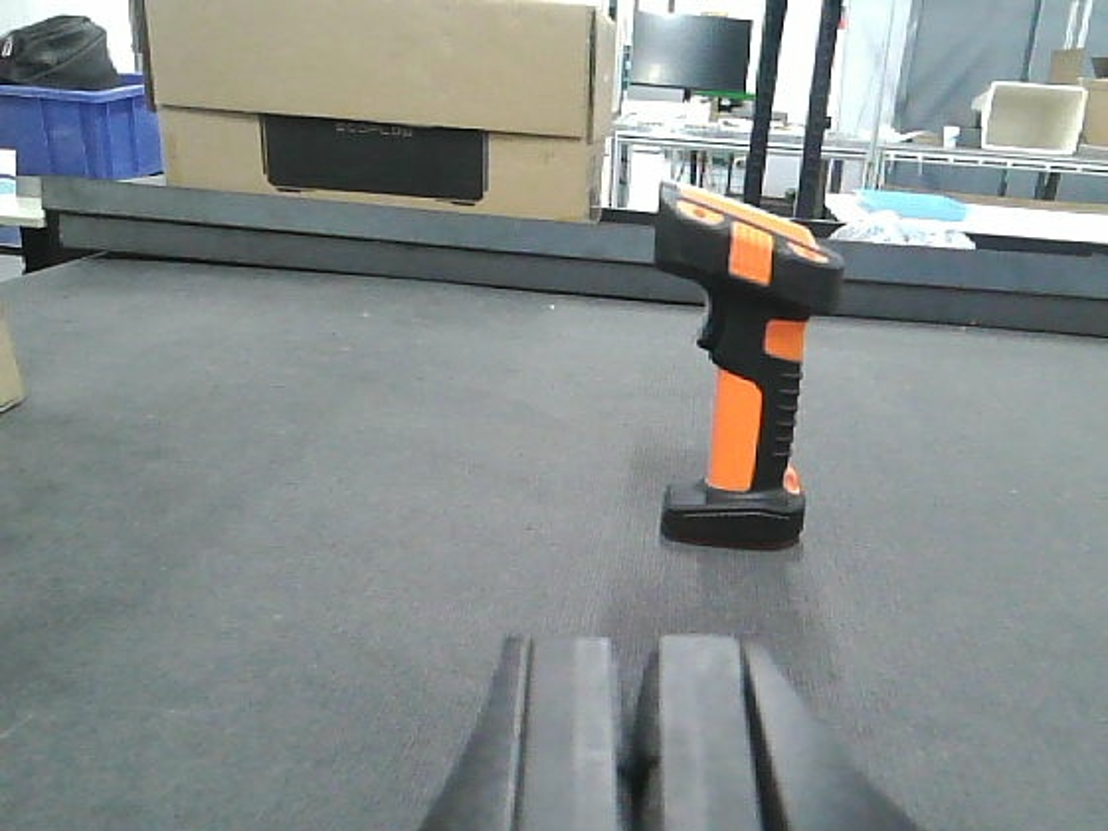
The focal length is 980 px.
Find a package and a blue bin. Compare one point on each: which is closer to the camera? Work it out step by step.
Package: at (446, 119), depth ≈ 106.7 cm
Blue bin: at (64, 133), depth ≈ 173.6 cm
Depths: 106.7 < 173.6
Closer to the camera: package
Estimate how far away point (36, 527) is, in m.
0.497
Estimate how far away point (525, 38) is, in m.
1.032
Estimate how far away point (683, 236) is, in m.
0.458
